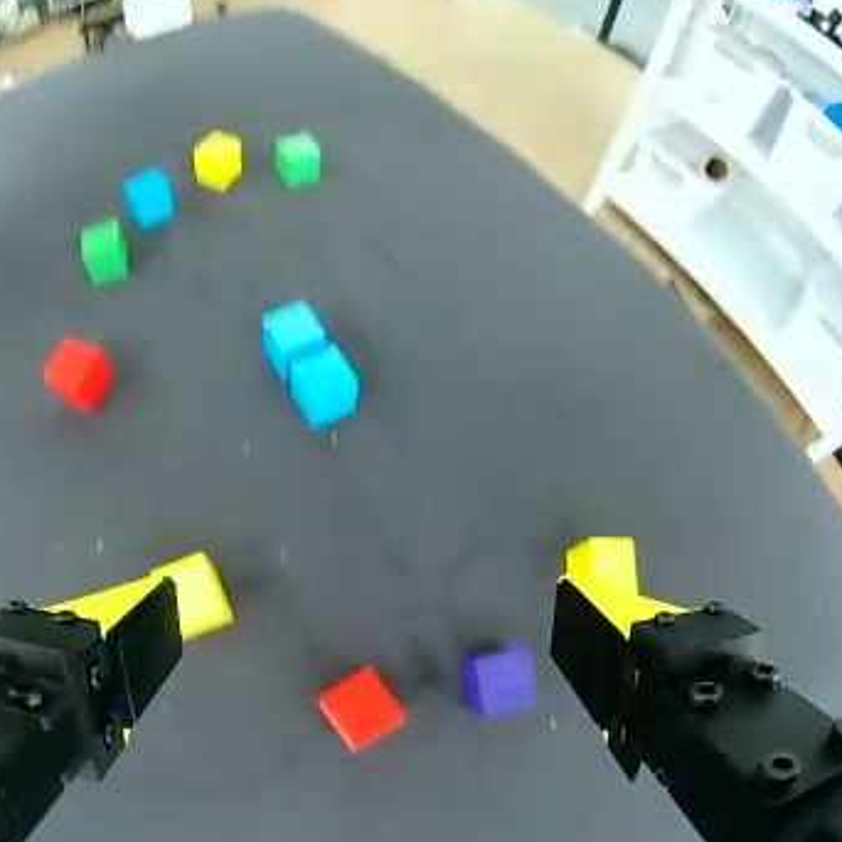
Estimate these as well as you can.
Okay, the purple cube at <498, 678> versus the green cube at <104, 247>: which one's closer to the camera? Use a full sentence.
Between the green cube at <104, 247> and the purple cube at <498, 678>, the nearer to the camera turns out to be the purple cube.
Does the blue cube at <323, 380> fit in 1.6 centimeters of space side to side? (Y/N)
N.
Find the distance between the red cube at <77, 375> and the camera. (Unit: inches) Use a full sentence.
The distance from the camera to the red cube at <77, 375> is 10.9 inches.
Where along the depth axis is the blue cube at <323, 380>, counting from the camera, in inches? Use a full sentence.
The depth of the blue cube at <323, 380> is 11.6 inches.
